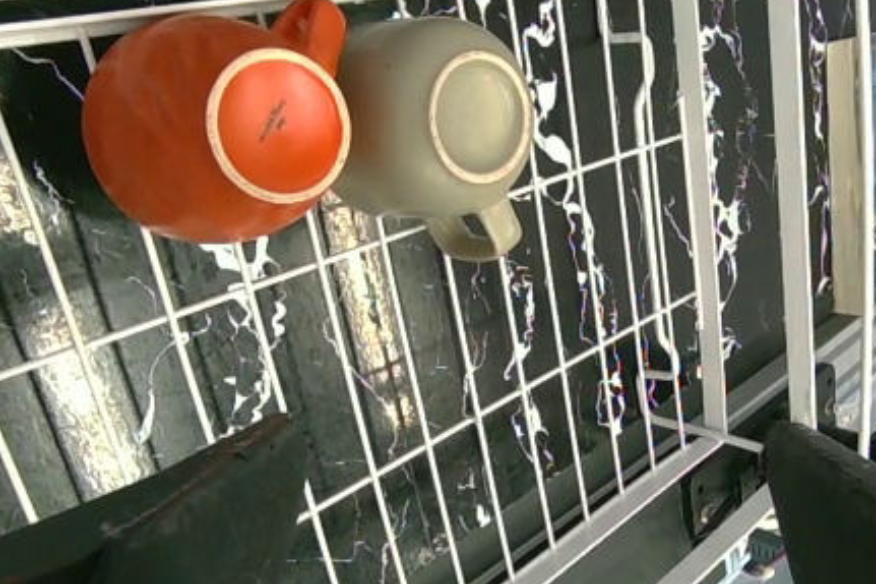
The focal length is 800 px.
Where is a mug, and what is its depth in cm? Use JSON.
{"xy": [214, 117], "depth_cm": 18.5}
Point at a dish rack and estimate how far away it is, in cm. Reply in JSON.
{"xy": [624, 204], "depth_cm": 44.5}
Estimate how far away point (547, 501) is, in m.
0.437
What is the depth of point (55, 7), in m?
0.243
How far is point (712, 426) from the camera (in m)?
0.462
